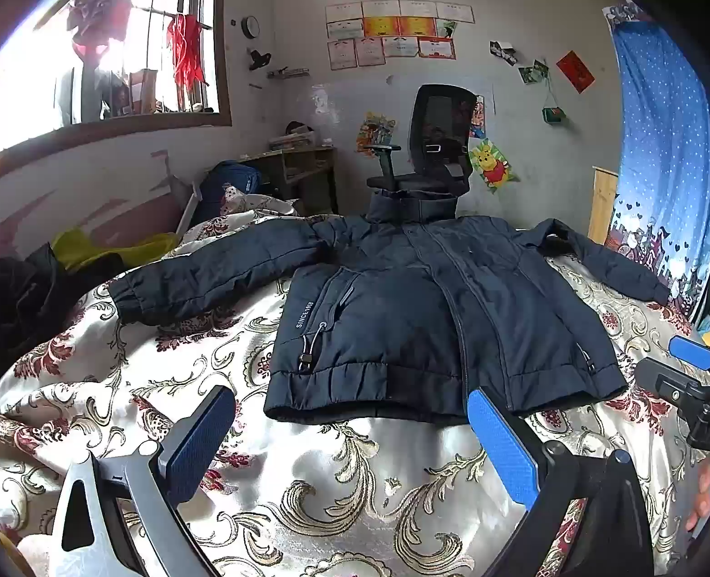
> Please report the distance between the lens and the black office chair at (429, 147).
113.7 centimetres.
> I'm checking: the dark navy padded jacket at (420, 310) further than 40 centimetres from the camera?
Nope.
> Say how far the black office chair at (429, 147) is from the patterned bedspread at (329, 483).
130.7 centimetres.
> So how far is pixel (315, 149) from the dark navy padded jacket at (420, 310)?
140.1 centimetres.
> please estimate depth for the patterned bedspread at (329, 483)
16.1 centimetres.
